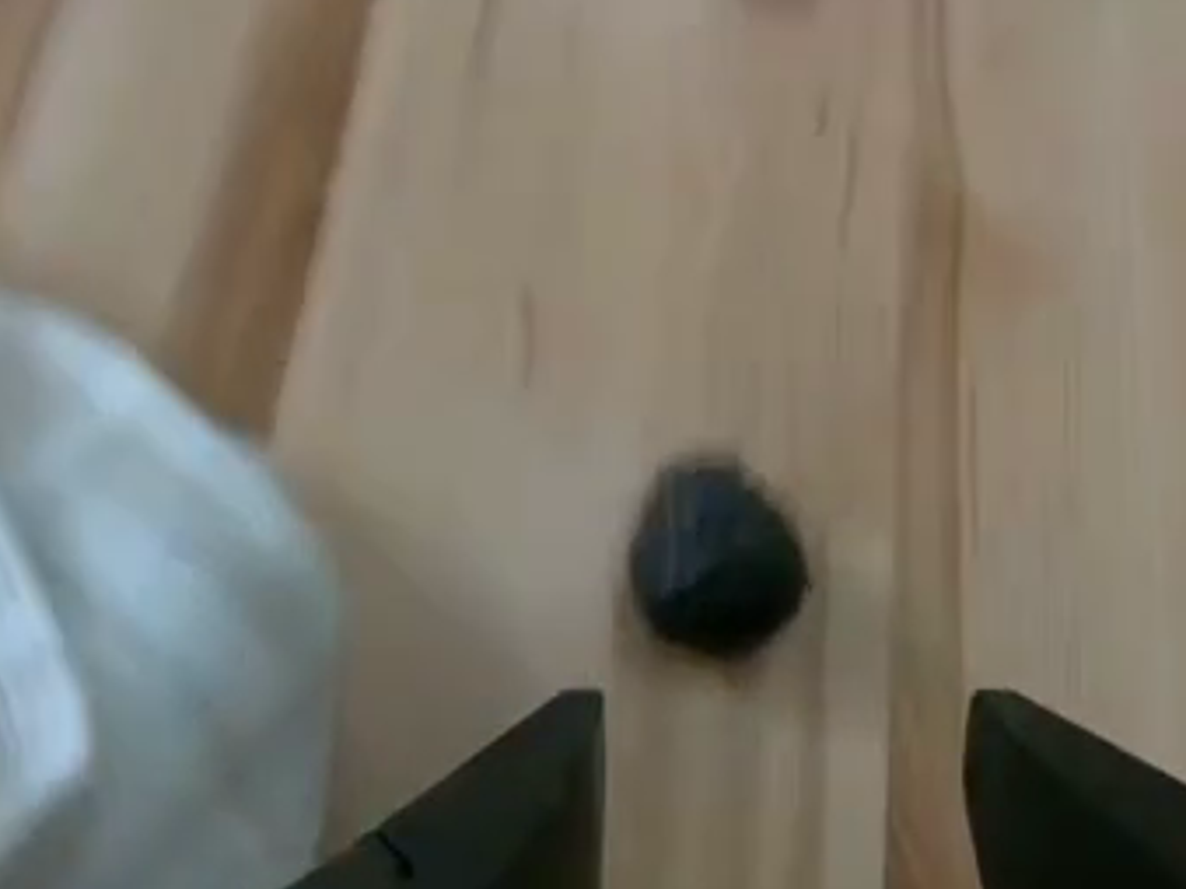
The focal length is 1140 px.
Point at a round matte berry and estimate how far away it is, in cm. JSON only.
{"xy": [722, 561], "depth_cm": 14.2}
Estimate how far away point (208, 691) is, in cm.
11.9
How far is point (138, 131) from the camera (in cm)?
16.8
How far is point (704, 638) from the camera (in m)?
0.150
